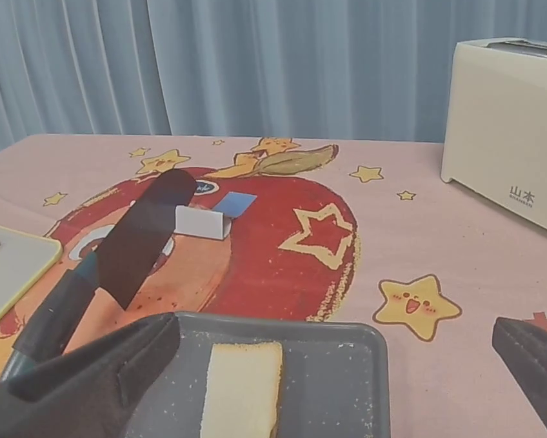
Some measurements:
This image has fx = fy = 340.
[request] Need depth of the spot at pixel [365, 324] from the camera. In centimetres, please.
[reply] 21 centimetres
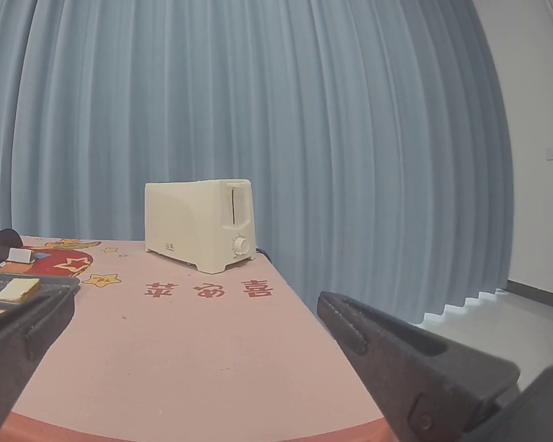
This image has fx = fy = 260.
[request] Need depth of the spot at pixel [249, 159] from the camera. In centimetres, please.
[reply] 116 centimetres
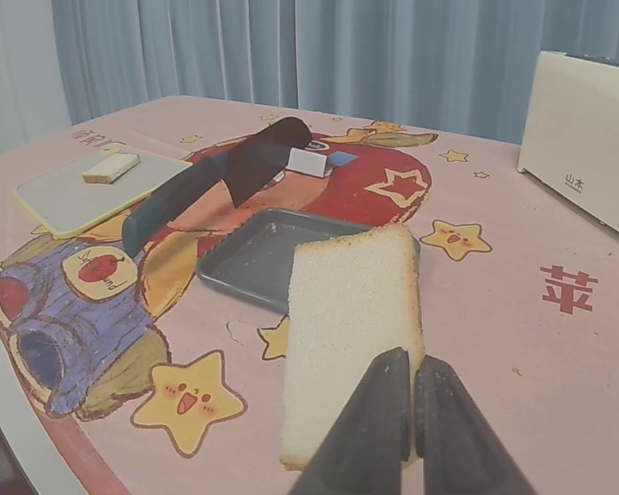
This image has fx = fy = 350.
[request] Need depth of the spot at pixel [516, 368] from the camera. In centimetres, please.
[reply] 18 centimetres
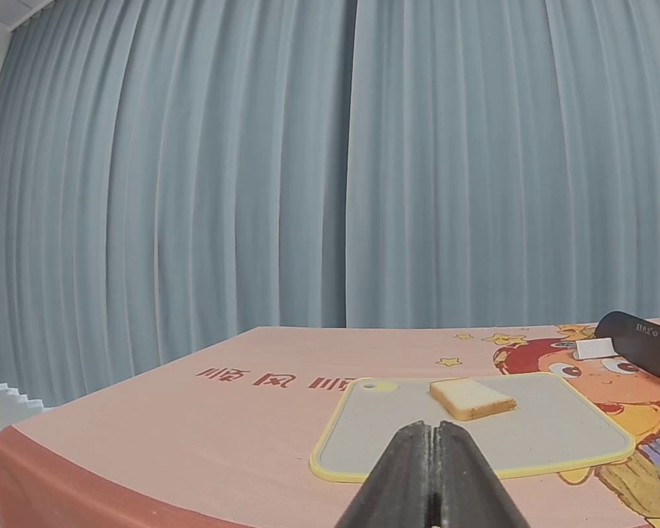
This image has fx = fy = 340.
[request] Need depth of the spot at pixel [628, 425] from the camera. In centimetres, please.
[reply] 20 centimetres
